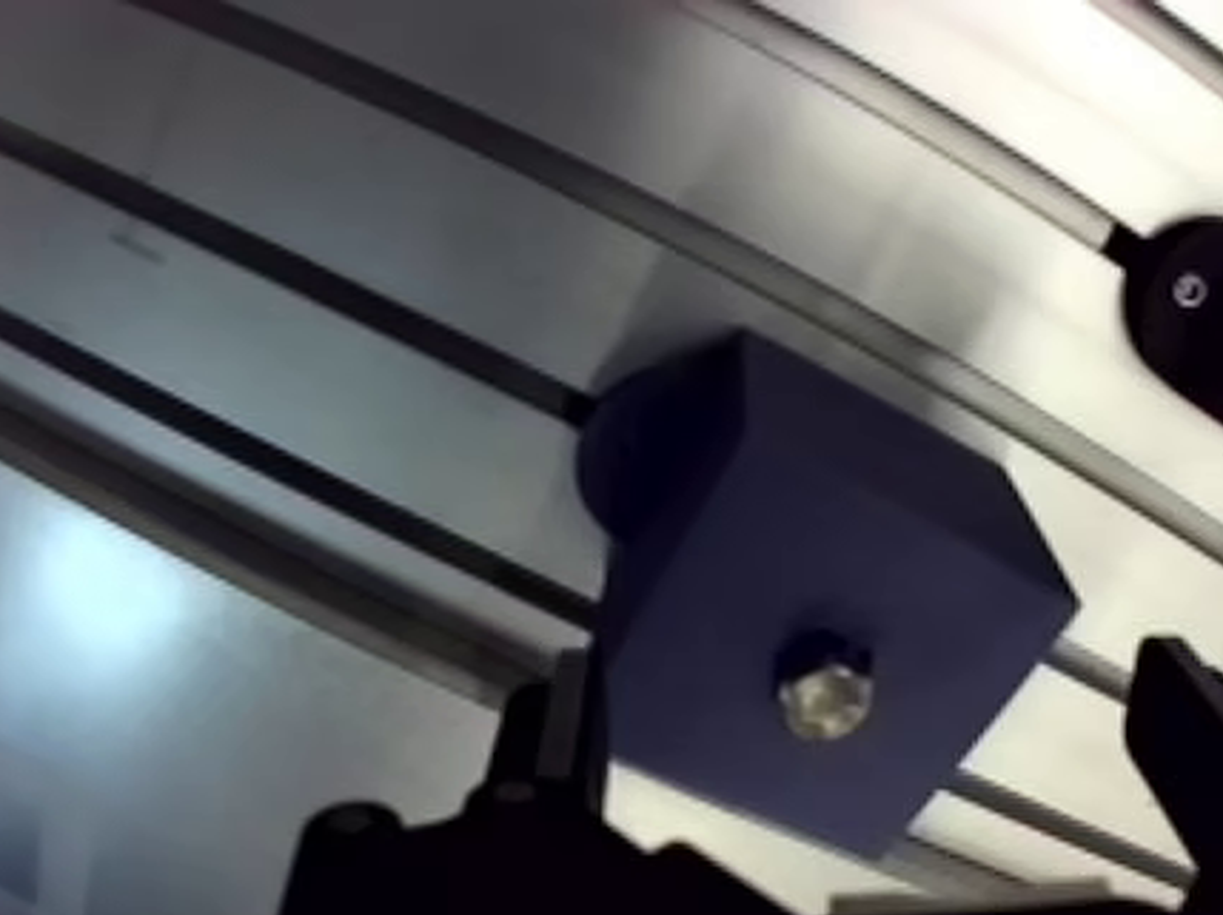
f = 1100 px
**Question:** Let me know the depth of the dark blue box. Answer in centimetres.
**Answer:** 19.4

